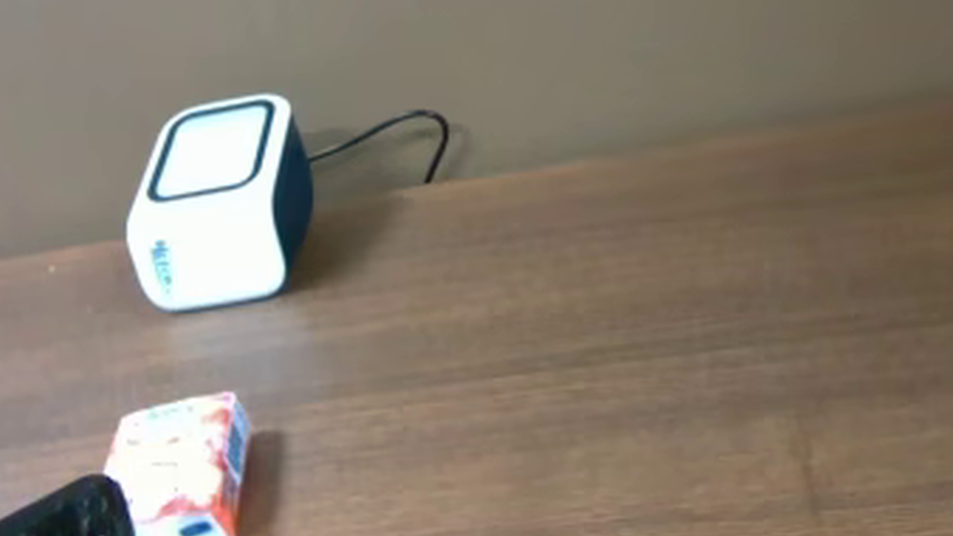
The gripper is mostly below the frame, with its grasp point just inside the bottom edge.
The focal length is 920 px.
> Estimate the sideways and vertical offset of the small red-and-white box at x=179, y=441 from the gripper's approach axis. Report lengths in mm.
Left by 167mm / down by 183mm
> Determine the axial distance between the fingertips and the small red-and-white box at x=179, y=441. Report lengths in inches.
Approx. 9.0in
